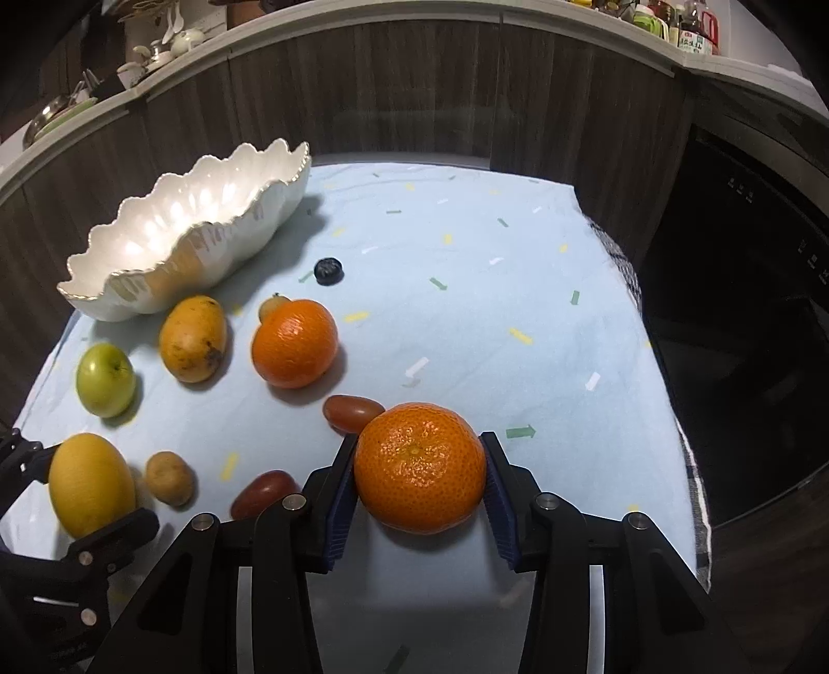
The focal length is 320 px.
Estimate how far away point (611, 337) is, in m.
0.172
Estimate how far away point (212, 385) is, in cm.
16.0
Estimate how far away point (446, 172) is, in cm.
34.9
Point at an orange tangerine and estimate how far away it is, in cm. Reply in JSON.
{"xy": [421, 466], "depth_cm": 8.8}
